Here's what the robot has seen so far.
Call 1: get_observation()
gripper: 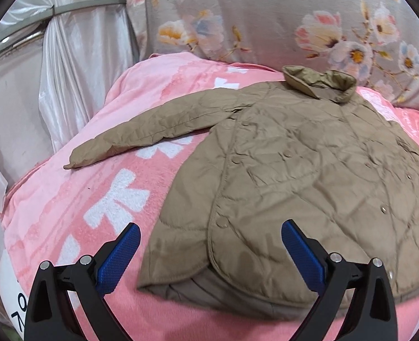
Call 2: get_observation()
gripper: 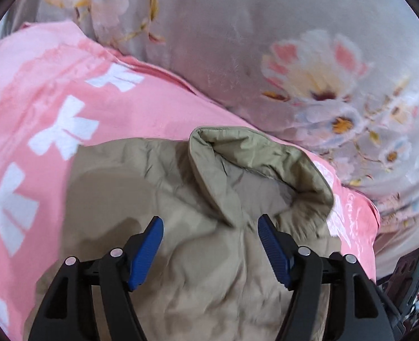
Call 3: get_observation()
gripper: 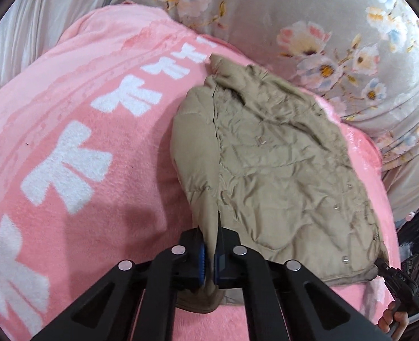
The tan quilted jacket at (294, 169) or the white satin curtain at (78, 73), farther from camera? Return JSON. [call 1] {"answer": "white satin curtain"}
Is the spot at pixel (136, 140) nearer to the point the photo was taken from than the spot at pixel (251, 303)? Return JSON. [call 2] {"answer": false}
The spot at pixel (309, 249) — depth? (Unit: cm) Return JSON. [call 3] {"answer_cm": 15.1}
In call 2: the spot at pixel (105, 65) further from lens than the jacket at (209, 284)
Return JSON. {"answer": true}
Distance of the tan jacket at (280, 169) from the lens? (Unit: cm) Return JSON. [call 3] {"answer_cm": 22.9}
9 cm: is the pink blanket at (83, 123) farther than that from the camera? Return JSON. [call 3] {"answer": true}
